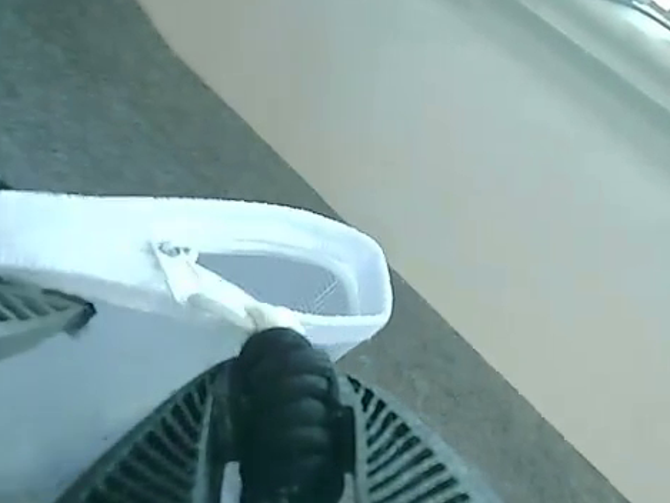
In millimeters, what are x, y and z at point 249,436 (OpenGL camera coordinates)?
(-15, -32, -110)

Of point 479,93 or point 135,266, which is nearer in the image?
point 135,266

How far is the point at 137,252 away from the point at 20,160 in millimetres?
363

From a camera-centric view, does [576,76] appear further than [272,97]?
No

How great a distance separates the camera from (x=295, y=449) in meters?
0.105

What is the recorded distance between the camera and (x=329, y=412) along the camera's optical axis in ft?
0.363

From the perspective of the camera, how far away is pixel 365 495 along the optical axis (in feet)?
0.296

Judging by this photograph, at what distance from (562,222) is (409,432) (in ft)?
1.448

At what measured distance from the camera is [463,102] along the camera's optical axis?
1.753 feet

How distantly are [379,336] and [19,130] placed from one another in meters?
0.324

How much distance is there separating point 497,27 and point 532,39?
0.030 m

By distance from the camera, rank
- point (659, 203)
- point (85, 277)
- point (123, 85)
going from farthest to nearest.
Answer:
point (123, 85) > point (659, 203) > point (85, 277)

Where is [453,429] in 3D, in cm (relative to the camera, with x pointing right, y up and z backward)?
(9.0, -13.5, -48.7)

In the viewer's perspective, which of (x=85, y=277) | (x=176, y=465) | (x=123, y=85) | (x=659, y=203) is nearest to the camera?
(x=176, y=465)

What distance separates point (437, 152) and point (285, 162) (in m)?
0.181

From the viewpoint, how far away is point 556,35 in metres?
0.480

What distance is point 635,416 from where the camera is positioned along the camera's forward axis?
20.00 inches

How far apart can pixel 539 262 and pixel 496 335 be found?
0.077m

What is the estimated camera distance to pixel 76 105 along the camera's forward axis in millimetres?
560

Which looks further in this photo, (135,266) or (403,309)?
(403,309)

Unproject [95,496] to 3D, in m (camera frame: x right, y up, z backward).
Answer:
(-0.032, -0.033, -0.086)

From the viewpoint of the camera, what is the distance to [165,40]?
740 mm

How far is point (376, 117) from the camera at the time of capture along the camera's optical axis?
58.4 centimetres
